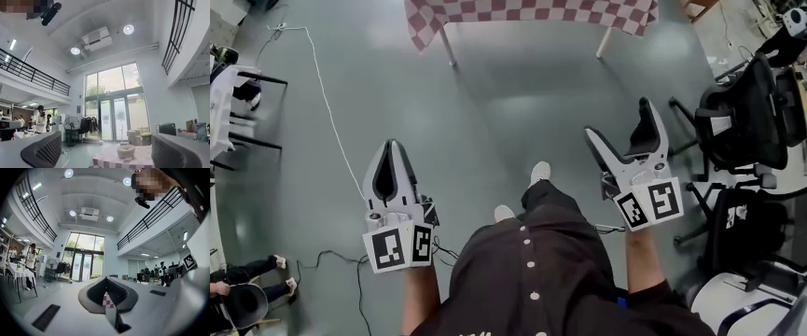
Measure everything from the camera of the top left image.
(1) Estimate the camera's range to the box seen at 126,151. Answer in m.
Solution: 0.649 meters
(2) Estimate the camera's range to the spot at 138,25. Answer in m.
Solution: 3.881 meters
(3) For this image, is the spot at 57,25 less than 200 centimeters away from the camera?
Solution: no
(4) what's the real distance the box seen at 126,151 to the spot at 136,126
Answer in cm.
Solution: 323.2 centimeters
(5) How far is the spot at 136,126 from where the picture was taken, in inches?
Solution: 130.5 inches
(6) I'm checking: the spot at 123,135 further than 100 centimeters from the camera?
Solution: yes
